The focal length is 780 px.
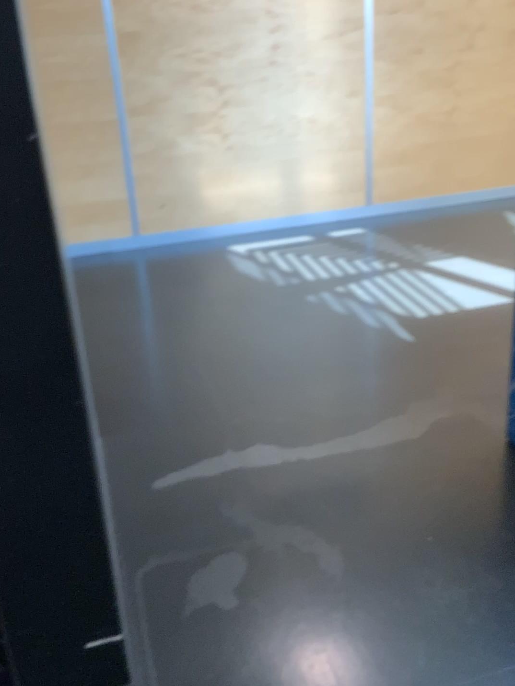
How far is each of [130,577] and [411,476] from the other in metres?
0.97

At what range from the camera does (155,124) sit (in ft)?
15.7

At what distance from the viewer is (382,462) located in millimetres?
2709

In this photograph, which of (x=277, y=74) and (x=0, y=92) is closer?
(x=0, y=92)

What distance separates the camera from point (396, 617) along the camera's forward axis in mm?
2076

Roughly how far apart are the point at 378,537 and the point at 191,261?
2.76 meters

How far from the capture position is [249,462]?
2.77 meters

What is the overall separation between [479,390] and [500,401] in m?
0.10

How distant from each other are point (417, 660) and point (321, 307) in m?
2.20

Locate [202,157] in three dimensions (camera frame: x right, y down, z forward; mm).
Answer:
(-356, -1195, 4930)

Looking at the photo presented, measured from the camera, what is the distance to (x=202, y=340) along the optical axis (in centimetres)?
368

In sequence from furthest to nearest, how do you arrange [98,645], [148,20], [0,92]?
[148,20] → [98,645] → [0,92]

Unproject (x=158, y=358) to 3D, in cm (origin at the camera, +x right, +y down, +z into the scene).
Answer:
(-44, 7, 355)

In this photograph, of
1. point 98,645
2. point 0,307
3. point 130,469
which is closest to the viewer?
point 0,307

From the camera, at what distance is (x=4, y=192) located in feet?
4.38

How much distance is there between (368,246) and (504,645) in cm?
324

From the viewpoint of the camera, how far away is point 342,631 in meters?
2.05

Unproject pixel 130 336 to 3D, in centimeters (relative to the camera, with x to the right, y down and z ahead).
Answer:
(-61, -3, 379)

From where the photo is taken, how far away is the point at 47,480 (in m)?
1.60

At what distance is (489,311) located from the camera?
3805 mm

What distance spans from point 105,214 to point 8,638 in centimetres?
357

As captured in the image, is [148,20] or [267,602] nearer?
[267,602]
